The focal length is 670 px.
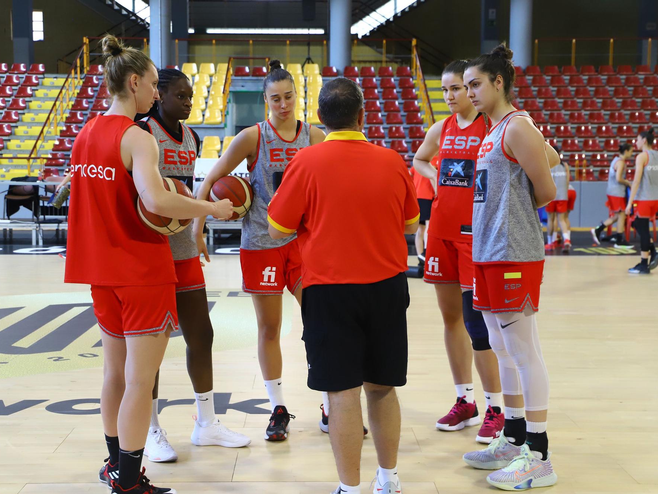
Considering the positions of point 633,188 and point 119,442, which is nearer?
point 119,442

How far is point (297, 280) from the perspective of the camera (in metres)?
3.04

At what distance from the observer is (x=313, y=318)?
6.94 ft

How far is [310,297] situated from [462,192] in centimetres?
115

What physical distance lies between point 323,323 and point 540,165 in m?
0.98

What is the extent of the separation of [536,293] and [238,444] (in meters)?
1.37

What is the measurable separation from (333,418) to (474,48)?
22.1 metres

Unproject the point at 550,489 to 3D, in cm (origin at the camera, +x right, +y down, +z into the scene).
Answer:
(81, 89, 247)

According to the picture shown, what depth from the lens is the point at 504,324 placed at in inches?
97.7

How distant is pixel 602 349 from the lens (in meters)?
4.46

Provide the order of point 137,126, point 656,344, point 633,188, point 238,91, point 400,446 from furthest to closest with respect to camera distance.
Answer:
point 238,91
point 633,188
point 656,344
point 400,446
point 137,126

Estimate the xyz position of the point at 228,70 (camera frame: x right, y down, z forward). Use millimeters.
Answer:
(-2373, -4137, 15704)

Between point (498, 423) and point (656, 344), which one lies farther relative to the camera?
point (656, 344)

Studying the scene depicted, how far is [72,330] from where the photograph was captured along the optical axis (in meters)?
4.85

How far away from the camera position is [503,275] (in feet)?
8.04

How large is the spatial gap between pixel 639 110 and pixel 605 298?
1181cm

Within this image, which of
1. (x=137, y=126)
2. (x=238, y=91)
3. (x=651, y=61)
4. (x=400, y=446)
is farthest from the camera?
(x=651, y=61)

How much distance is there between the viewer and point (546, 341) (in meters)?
4.68

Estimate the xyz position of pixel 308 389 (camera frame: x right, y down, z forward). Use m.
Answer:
(-0.11, 0.77, 3.64)

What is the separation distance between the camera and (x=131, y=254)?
2166 mm

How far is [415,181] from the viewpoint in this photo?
6628 millimetres

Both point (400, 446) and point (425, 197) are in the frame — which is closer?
point (400, 446)

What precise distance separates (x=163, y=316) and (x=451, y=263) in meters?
1.36
